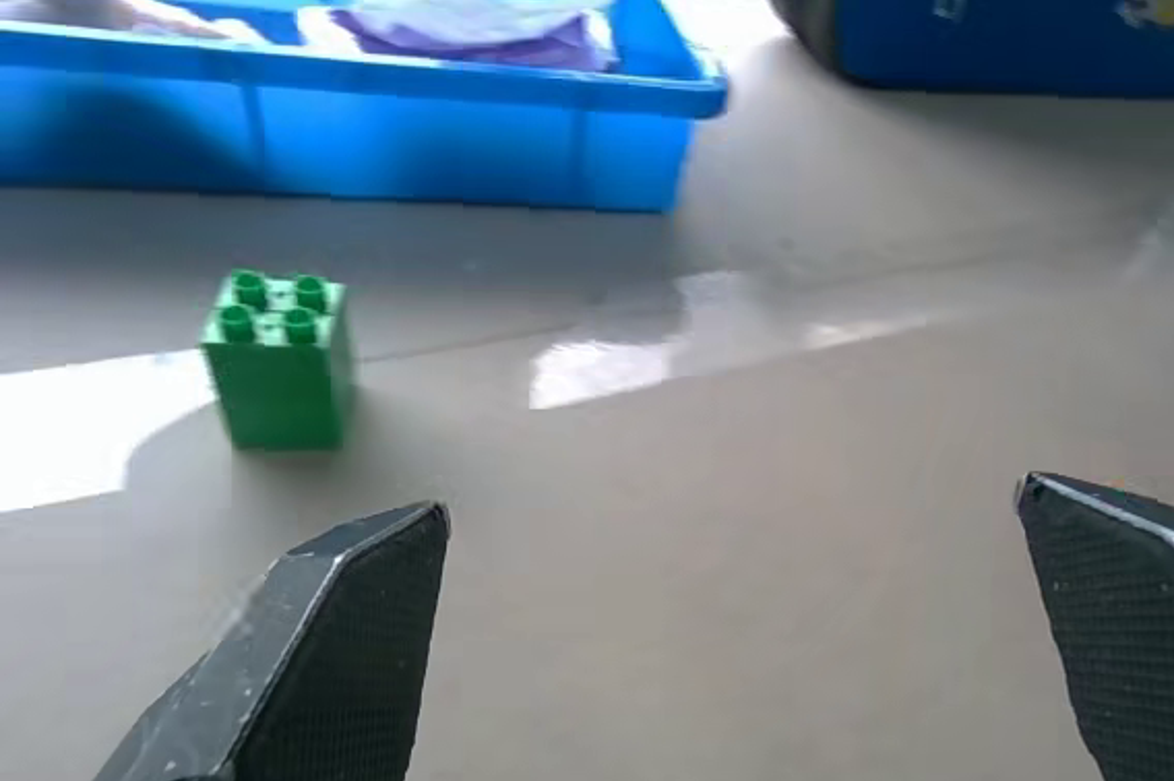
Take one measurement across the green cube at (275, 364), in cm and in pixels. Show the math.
Real size ≈ 4.8 cm
Opposite edges: (275, 277), (275, 451)
Size in pixels = 451 - 277 = 174 px
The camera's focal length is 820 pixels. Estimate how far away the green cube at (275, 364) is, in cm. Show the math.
Depth = focal length · real size / size in pixels = 820 · 4.8 / 174 = 22.6 cm
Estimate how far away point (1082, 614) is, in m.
0.09
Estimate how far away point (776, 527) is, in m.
0.24
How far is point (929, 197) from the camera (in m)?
0.40
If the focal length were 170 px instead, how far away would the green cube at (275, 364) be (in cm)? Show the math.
Depth = focal length · real size / size in pixels = 170 · 4.8 / 174 = 4.7 cm
